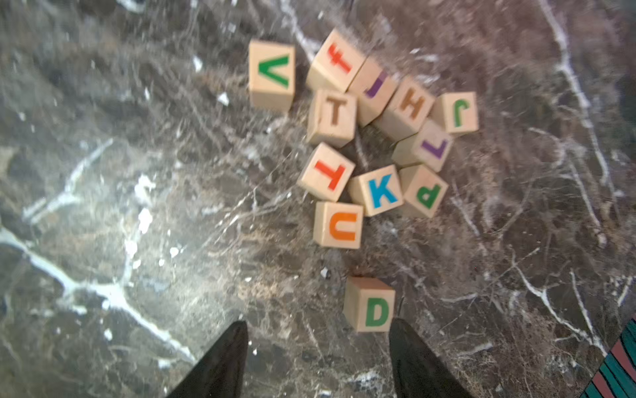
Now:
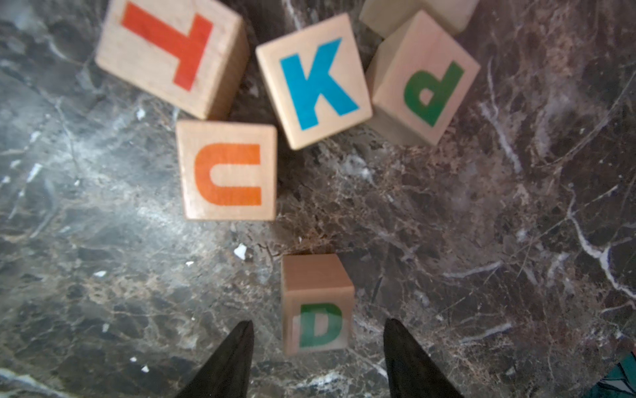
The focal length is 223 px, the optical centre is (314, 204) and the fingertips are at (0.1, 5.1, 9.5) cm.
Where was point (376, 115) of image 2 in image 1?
[404, 203]
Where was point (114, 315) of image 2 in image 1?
[247, 308]
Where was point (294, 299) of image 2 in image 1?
[365, 294]
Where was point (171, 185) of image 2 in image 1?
[295, 231]
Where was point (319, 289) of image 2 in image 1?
[377, 289]
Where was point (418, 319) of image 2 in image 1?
[428, 332]
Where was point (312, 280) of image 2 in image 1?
[371, 286]
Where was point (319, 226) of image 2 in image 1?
[368, 260]
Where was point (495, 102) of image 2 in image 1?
[459, 197]
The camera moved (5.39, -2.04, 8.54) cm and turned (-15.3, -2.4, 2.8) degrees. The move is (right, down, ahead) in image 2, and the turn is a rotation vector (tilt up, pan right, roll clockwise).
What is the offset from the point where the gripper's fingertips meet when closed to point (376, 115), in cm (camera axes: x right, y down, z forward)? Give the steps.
Same point in image 1: (404, 203)
Lens distortion: small
Corrected for the turn = (404, 203) rotated by (15.3, 2.4, -2.8) degrees = (417, 136)
Parallax in x = 417 - 376 = 41 px
Pixels from centre = 417 - 314 = 103 px
Depth = (focal length * move right - pixels from centre * move ahead) / parallax = (223 * 5.39 - 103 * 8.54) / 41 = (1201.97 - 879.62) / 41 = 322.35 / 41 = 7.9 cm
Right of the camera ≈ 2.2 cm
Down from the camera ≈ -2.9 cm
Offset = (right, down, depth) - fingertips = (2.2, -2.9, 7.9) - (0.1, 5.1, 9.5) = (2.1, -8.0, -1.6) cm
Is that point where the fingertips would close? no
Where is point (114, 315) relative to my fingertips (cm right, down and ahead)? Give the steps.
Same point in image 1: (247, 308)
Lens distortion: small
Corrected for the turn = (247, 308) rotated by (15.3, 2.4, -2.8) degrees = (265, 244)
Parallax in x = 265 - 114 = 151 px
Pixels from centre = 265 - 314 = -49 px
Depth = (focal length * move right - pixels from centre * move ahead) / parallax = (223 * 5.39 - (-49) * 8.54) / 151 = (1201.97 - (-418.46)) / 151 = 1620.43 / 151 = 10.7 cm
Right of the camera ≈ -9.7 cm
Down from the camera ≈ 5.0 cm
Offset = (right, down, depth) - fingertips = (-9.7, 5.0, 10.7) - (0.1, 5.1, 9.5) = (-9.8, -0.1, 1.2) cm
Is that point where the fingertips would close? no
